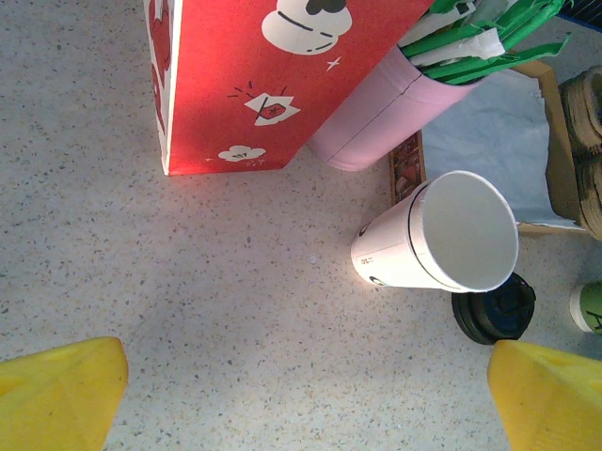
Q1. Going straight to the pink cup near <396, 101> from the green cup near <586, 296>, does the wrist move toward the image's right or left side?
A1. Left

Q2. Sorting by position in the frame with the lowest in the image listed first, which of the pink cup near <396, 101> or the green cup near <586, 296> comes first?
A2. The green cup

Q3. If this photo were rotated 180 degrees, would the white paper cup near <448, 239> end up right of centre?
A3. No

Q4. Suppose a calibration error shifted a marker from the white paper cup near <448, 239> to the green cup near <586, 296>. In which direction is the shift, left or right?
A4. Right

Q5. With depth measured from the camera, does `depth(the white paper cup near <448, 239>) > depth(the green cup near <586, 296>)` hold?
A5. No

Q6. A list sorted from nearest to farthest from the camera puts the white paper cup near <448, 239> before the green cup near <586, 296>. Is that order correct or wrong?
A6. Correct

